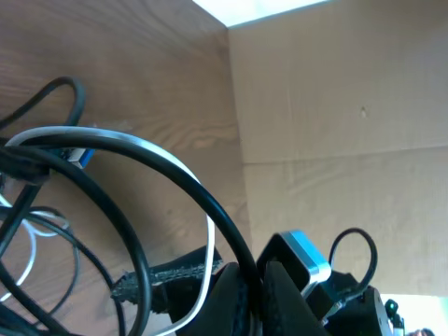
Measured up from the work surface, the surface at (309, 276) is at 316 millimeters.
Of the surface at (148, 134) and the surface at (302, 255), the surface at (148, 134) is lower.
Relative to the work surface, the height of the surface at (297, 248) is 307 millimeters.
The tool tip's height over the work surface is 319 millimeters.
